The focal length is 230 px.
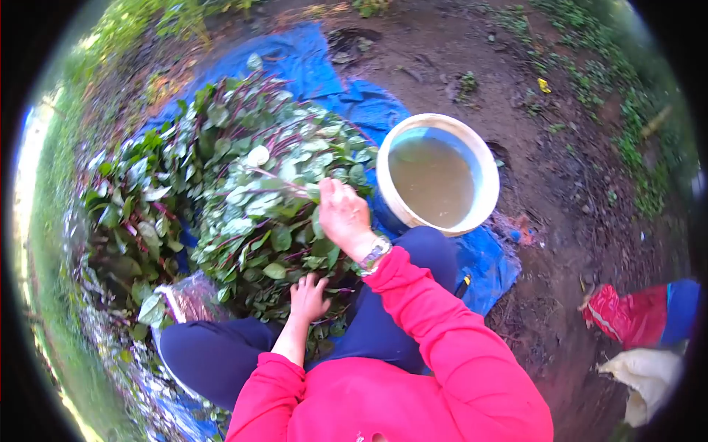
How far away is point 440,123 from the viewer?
0.515m

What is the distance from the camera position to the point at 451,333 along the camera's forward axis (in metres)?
0.268

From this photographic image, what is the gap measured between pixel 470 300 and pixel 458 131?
57.7cm

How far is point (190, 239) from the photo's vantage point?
657 millimetres

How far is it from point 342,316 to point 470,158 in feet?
2.007

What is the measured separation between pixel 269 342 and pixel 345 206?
388 millimetres

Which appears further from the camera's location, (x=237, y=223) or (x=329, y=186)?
(x=237, y=223)

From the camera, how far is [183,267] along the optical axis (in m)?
0.645

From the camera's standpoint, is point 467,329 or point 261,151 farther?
point 261,151

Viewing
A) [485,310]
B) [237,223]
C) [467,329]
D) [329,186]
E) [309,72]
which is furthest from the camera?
[309,72]

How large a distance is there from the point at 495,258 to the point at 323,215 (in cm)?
75.3

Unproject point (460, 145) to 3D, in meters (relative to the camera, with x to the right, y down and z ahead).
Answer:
(0.297, -0.237, 0.591)

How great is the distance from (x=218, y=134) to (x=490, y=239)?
106.0 cm

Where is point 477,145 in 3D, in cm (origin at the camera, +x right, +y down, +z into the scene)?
(31.7, -21.6, 52.4)

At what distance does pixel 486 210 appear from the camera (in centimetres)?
48.4

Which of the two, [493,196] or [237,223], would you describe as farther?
[237,223]

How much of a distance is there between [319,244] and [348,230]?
0.246 m

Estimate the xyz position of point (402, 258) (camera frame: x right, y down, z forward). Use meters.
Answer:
(0.063, 0.047, 0.331)

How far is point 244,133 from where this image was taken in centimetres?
63.6

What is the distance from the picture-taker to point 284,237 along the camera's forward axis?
563 mm

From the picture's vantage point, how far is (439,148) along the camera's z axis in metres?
0.605

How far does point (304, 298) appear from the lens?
0.519 meters

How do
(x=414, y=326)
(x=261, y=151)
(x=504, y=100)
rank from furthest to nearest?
(x=504, y=100) → (x=261, y=151) → (x=414, y=326)
